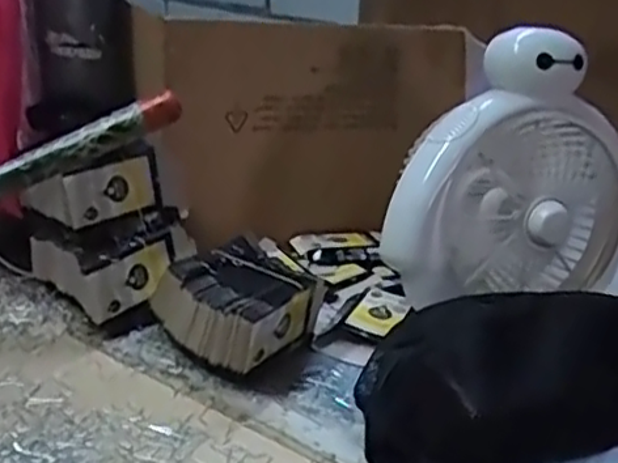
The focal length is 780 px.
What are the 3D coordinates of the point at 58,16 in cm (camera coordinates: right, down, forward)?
(-23.6, -20.2, 73.4)

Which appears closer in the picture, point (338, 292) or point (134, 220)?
point (134, 220)

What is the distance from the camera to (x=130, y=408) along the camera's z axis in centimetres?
58.7

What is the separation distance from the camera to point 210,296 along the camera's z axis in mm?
614

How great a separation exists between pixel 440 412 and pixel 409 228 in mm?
177

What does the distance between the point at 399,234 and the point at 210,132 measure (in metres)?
0.251

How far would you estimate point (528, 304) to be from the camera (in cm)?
57.8

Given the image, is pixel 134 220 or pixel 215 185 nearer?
pixel 134 220

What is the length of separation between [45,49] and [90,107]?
6.9cm

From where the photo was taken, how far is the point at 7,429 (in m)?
0.551

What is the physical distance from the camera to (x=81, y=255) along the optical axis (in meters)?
0.669

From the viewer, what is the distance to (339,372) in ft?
2.159

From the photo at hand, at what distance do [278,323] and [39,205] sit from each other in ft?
0.787

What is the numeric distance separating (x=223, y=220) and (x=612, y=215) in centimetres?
39.8

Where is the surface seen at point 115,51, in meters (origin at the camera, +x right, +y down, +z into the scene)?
(-0.192, -0.179, 0.777)

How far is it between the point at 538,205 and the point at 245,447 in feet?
1.021

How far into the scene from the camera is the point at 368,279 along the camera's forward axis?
2.632ft

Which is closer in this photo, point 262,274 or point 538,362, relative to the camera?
point 538,362

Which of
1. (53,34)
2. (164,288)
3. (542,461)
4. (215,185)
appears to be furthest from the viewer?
(215,185)

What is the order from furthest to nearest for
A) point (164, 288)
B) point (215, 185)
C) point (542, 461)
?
point (215, 185), point (164, 288), point (542, 461)

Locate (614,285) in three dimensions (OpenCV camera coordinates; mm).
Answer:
(297, 53, 763)

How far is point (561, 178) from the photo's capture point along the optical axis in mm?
738

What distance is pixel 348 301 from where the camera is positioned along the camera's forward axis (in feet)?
2.545
